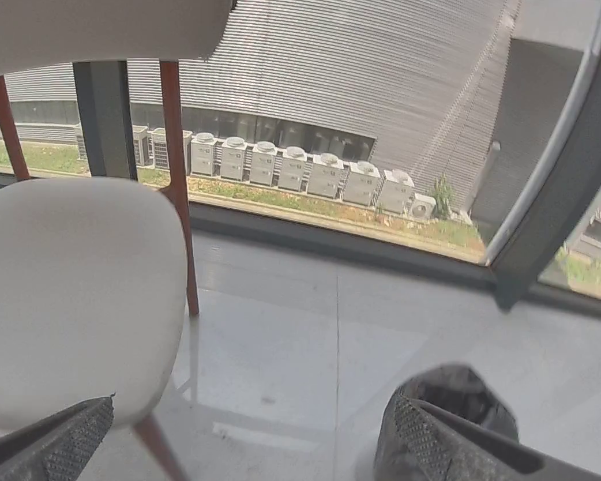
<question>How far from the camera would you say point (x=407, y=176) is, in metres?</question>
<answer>Point (x=407, y=176) has a depth from the camera of 0.930 metres.</answer>
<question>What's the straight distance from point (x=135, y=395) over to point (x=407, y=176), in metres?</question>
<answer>The segment joining point (x=135, y=395) and point (x=407, y=176) has a length of 0.932 metres.</answer>
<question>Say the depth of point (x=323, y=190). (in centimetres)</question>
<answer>Point (x=323, y=190) lies at roughly 97.4 centimetres from the camera.</answer>
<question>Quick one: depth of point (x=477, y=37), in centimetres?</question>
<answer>From the viewpoint of this photo, point (x=477, y=37) is 66.4 centimetres away.</answer>
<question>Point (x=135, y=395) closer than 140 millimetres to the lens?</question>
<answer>nope</answer>
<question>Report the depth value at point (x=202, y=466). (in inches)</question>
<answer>In camera coordinates, point (x=202, y=466) has a depth of 18.0 inches.</answer>
